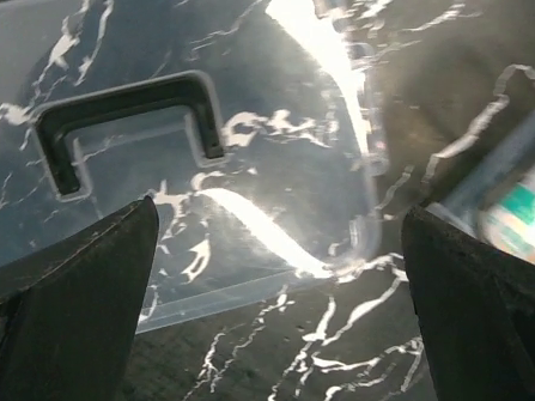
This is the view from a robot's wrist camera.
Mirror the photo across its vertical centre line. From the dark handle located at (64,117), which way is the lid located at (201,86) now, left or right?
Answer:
left
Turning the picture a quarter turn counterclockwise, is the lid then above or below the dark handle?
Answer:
above
